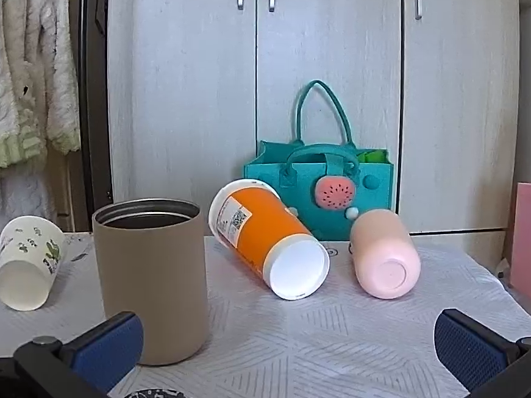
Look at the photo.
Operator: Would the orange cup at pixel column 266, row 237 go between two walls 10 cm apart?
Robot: yes
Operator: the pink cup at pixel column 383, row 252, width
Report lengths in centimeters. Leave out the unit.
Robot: 5.7
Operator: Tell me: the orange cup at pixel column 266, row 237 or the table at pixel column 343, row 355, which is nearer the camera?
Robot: table
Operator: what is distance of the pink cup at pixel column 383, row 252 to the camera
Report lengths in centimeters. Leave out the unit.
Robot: 39.0
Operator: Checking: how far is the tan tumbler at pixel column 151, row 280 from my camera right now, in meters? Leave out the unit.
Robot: 0.269
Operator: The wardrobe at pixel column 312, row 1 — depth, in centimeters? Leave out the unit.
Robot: 97.5
